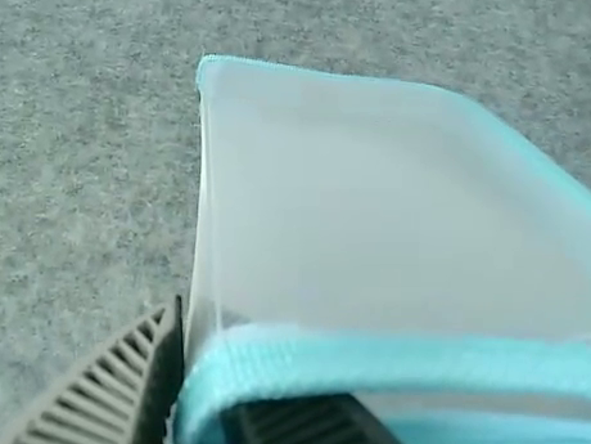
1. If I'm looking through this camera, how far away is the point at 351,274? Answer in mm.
208 millimeters
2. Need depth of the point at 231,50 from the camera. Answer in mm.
269 millimeters
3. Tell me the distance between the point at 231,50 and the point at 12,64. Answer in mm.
99 millimeters
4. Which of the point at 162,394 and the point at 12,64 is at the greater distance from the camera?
the point at 12,64
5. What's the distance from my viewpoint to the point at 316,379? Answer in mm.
99 millimeters
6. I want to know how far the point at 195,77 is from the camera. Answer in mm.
259 millimeters
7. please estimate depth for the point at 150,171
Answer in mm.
235 millimeters
